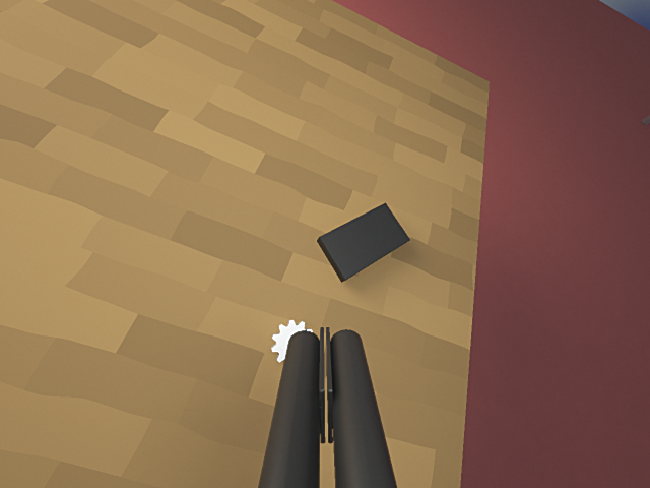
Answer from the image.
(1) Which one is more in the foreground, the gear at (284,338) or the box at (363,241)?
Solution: The gear.
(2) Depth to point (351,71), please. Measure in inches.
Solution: 19.3 in or so.
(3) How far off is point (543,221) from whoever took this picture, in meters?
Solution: Roughly 1.369 m.
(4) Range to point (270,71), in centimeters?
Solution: Its depth is about 43.8 cm.
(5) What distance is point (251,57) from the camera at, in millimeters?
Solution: It's about 437 mm away.
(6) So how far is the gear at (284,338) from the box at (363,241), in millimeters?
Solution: They're about 173 mm apart.
